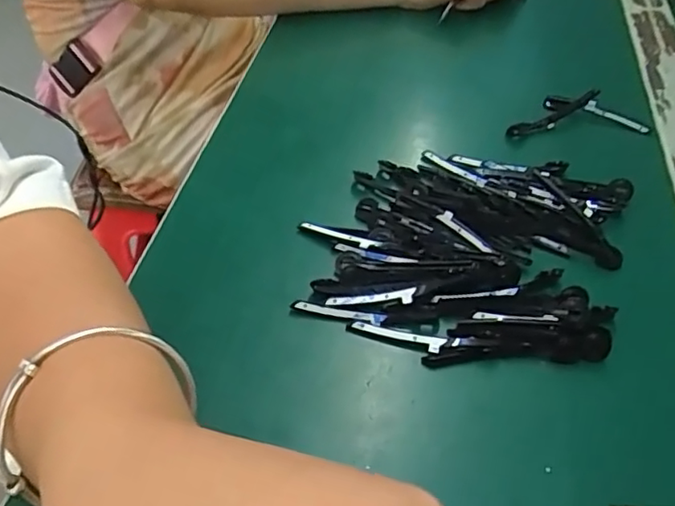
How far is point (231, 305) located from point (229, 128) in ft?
0.490

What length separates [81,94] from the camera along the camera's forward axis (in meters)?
0.716

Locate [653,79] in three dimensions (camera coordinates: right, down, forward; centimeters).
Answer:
(24.1, -13.2, 45.7)

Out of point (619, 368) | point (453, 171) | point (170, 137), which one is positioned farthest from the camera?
point (170, 137)

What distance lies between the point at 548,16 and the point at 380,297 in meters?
0.353

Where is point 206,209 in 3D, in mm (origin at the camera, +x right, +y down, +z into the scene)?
(-79, -27, 367)

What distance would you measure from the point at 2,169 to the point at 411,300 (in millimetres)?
195

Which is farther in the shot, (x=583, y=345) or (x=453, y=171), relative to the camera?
(x=453, y=171)

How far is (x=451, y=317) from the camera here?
29.9cm

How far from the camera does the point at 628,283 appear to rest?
315 millimetres

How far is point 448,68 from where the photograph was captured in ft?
1.572

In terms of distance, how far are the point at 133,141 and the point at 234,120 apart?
35.2 cm

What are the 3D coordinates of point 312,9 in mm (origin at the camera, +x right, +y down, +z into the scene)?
(-21, -213, 530)

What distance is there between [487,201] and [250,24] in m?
0.553

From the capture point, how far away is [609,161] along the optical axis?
1.310ft

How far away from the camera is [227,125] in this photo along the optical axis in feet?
1.357

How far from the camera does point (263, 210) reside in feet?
1.199

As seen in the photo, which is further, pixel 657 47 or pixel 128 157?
pixel 128 157

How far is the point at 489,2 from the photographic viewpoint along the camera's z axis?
516mm

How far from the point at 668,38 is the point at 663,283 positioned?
0.279m

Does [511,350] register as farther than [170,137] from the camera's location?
No

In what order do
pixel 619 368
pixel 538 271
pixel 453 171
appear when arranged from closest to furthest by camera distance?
pixel 619 368 → pixel 538 271 → pixel 453 171

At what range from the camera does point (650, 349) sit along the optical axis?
287 mm
